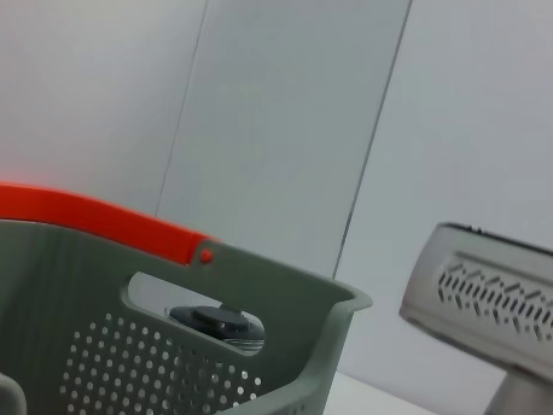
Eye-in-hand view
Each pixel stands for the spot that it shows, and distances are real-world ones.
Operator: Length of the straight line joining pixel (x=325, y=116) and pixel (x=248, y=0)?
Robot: Around 218 millimetres
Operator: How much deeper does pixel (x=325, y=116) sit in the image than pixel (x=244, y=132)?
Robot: Around 131 millimetres
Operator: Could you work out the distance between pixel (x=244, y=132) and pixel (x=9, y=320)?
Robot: Around 299 millimetres
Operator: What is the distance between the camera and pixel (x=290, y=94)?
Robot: Around 756 millimetres
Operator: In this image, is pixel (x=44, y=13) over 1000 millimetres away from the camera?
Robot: No
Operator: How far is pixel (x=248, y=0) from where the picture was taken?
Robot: Around 646 millimetres
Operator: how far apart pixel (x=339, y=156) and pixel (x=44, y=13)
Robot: Around 486 millimetres
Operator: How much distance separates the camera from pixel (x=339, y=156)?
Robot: Around 891 millimetres
